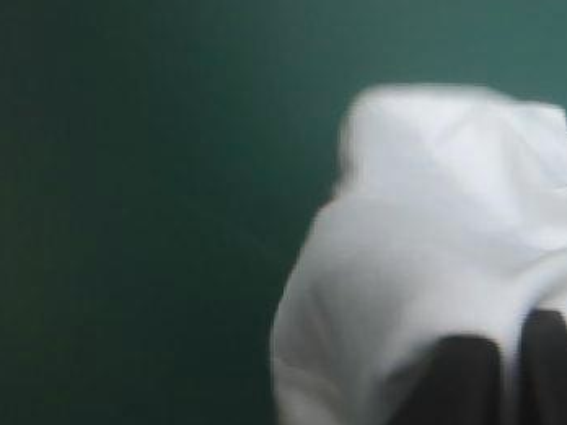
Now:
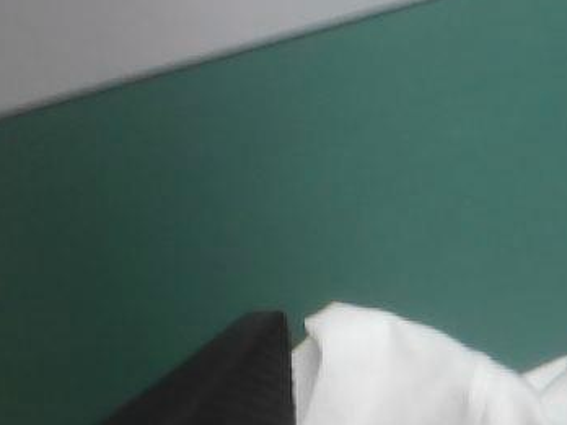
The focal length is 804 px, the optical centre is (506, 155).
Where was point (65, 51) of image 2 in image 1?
out of view
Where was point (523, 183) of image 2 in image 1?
out of view
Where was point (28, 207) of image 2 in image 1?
out of view
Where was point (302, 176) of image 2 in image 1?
out of view
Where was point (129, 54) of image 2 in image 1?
out of view
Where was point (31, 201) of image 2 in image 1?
out of view
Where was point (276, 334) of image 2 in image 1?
on the gripper
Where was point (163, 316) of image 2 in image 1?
out of view
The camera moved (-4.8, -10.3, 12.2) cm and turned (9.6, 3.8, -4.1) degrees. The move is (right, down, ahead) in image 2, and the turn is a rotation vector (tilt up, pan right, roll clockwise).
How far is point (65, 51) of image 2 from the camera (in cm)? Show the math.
Same point in image 1: out of view, so can't triangulate
Depth ~ 36.4 cm
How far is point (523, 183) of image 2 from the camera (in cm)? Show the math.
Same point in image 1: out of view, so can't triangulate
Depth ~ 36.4 cm
